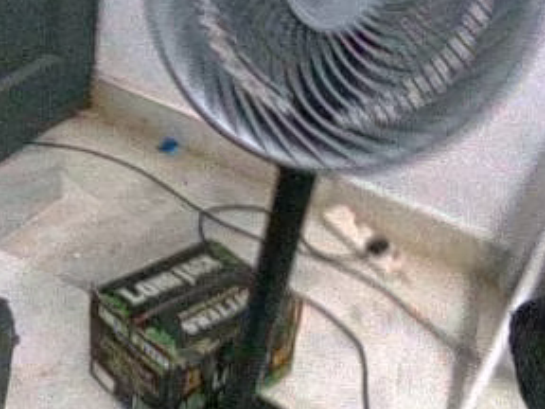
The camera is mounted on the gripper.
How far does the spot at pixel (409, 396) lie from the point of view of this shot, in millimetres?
Somewhere near 1088 millimetres.
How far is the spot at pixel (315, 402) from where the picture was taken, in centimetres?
It's roughly 105.3 centimetres from the lens.
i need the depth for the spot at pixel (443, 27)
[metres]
Its depth is about 0.495 metres.
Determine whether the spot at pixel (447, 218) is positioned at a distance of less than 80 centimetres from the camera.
no
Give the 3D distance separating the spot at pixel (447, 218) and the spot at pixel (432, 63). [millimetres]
865 millimetres or so.
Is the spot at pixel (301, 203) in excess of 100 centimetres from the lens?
no
